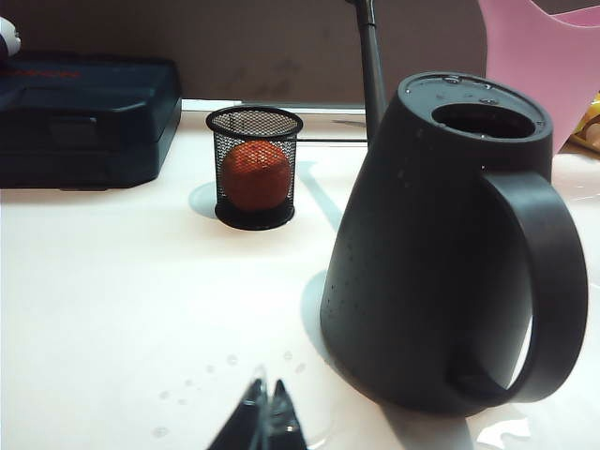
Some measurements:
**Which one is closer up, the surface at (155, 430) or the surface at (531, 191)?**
The surface at (531, 191).

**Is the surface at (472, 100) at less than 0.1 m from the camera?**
No.

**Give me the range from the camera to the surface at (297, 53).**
Approximately 0.685 m.

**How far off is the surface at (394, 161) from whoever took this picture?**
Approximately 0.217 m.

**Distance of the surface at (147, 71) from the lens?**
Approximately 0.551 m.

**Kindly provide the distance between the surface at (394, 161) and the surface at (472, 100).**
Approximately 0.057 m.

